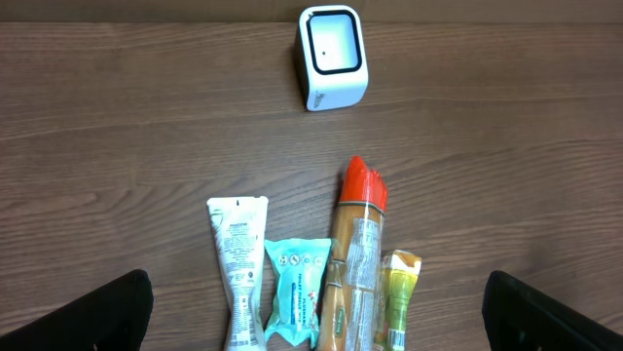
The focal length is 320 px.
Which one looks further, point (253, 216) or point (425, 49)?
point (425, 49)

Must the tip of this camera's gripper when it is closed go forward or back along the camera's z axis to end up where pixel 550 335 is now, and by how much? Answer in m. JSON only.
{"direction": "back", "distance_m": 0.027}

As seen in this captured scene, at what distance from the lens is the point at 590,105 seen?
60.9cm

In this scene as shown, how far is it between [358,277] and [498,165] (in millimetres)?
330

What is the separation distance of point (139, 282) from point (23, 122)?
45.9cm

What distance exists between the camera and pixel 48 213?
37.6cm

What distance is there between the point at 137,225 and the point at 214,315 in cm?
14.6

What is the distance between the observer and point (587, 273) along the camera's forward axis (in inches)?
19.70

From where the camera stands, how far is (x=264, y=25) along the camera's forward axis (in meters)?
0.51

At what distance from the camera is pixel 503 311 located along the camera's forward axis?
83mm

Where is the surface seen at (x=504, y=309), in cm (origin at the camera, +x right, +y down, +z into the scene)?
(5.1, 3.5, 8.3)

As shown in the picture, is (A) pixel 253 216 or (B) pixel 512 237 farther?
(B) pixel 512 237

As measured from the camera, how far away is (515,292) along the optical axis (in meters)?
0.08

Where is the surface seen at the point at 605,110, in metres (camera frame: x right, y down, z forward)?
(0.575, -0.129, 0.614)

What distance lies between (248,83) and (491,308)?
452 millimetres

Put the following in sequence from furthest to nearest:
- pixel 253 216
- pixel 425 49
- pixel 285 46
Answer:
pixel 425 49 > pixel 285 46 > pixel 253 216

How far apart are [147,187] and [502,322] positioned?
41.8 cm

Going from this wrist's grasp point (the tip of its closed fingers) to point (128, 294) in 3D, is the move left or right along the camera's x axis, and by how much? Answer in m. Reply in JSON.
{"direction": "left", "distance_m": 0.047}

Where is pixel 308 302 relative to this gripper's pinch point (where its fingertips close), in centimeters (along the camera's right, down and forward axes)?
(-0.4, 11.4, 27.5)

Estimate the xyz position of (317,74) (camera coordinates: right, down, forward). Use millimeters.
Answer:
(7, -138, 429)

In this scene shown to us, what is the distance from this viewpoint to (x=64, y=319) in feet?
0.21

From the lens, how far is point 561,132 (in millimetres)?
574

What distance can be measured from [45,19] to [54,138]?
183mm

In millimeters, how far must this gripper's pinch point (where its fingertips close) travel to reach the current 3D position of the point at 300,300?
295

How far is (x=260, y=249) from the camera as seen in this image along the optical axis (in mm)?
387

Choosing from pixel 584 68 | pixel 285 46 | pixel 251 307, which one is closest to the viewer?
pixel 251 307

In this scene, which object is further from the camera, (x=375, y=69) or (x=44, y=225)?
(x=375, y=69)
